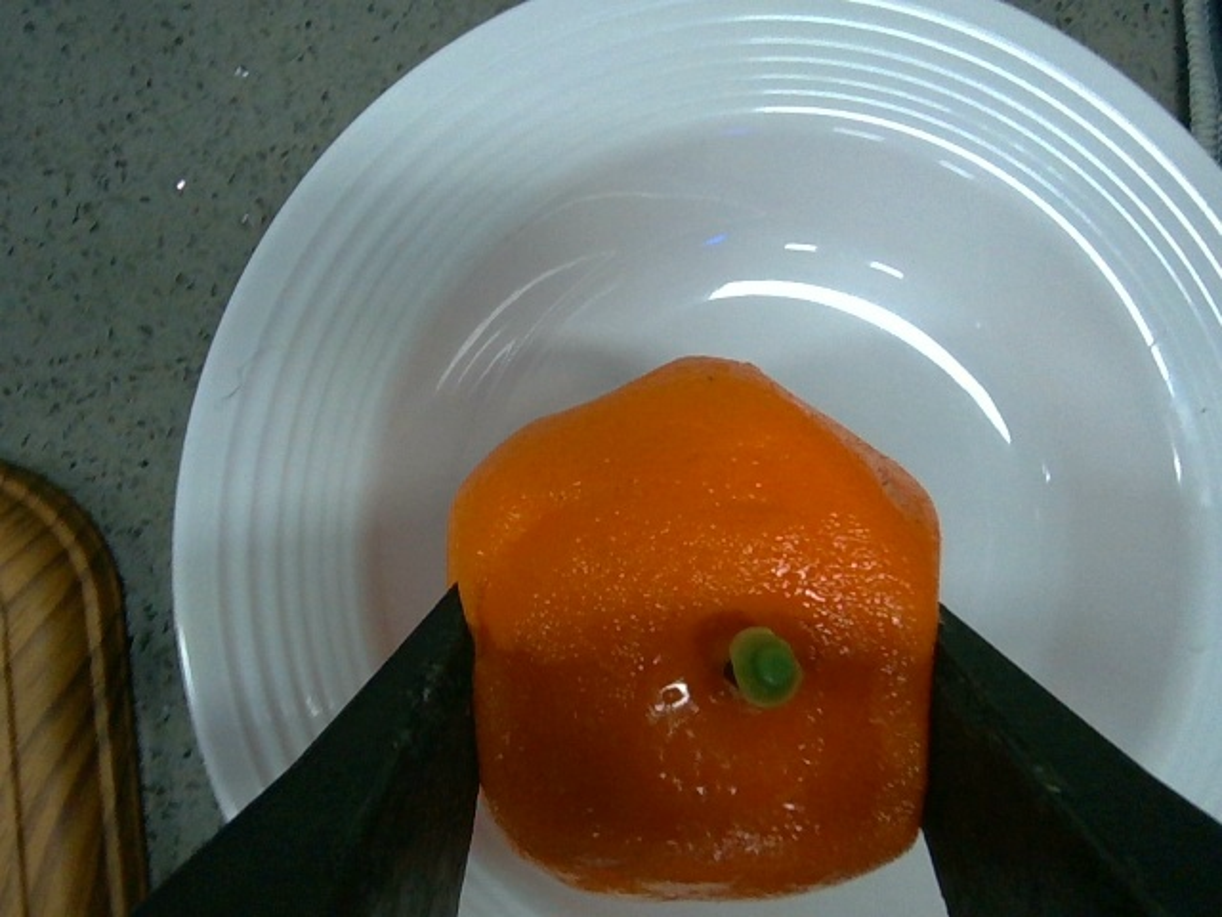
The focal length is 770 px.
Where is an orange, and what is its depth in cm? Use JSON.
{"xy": [673, 514], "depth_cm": 8.4}
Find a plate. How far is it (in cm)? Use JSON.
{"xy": [913, 209], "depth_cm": 16.0}
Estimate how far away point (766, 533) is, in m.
0.083
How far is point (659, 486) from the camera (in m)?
0.086
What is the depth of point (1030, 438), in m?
0.167
